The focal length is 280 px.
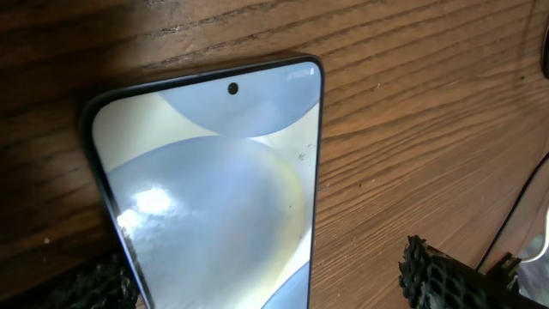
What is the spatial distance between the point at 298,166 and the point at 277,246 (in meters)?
0.038

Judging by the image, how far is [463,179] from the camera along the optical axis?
0.233 m

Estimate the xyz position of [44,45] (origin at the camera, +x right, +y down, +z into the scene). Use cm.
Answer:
(-5.3, -2.5, 6.3)

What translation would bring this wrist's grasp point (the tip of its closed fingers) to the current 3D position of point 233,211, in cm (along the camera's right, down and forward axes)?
(-1.4, -1.3, 0.6)

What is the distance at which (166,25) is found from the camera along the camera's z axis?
74mm

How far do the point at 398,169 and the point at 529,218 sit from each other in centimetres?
46.7

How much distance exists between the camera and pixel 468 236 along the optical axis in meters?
0.312

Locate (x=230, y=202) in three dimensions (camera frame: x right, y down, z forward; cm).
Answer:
(-1.6, 1.7, 9.9)

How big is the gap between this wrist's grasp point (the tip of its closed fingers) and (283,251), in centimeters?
3.3

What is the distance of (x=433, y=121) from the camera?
0.168 meters

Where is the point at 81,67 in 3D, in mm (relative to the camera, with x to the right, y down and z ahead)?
(-48, -22, 68)

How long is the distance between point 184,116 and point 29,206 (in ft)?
0.156

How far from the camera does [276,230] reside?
118 millimetres

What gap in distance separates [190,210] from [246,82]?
0.045 meters

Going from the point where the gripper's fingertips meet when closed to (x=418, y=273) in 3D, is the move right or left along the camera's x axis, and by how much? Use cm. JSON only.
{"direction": "right", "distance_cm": 4.7}

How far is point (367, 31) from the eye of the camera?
0.112m

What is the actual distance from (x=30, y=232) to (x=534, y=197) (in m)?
0.572

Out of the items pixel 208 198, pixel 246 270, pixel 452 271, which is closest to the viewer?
pixel 452 271

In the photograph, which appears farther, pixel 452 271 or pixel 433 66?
pixel 433 66

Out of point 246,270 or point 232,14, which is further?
point 246,270

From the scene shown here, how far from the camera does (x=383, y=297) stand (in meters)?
0.245

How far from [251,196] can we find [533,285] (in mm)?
1148

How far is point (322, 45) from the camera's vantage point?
103 mm

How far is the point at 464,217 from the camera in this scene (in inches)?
10.90

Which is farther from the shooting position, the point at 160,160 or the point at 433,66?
the point at 433,66

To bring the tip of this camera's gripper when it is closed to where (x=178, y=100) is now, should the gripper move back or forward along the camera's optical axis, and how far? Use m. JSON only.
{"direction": "back", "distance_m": 0.018}

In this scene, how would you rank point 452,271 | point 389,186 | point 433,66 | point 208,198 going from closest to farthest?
1. point 452,271
2. point 208,198
3. point 433,66
4. point 389,186
